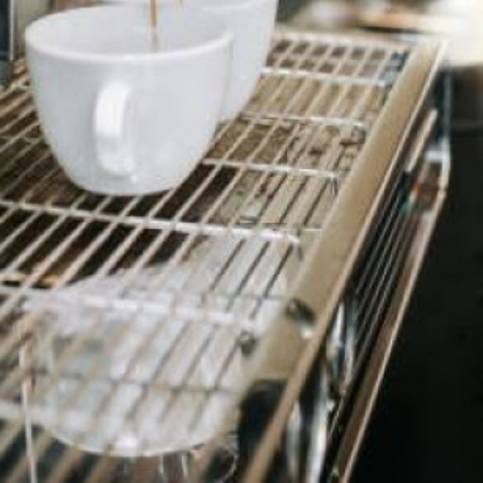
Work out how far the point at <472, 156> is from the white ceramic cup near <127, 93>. 0.406 metres
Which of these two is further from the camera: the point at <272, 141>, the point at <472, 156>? the point at <472, 156>
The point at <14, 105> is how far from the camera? 0.800 metres
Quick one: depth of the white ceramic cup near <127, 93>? 0.670 metres
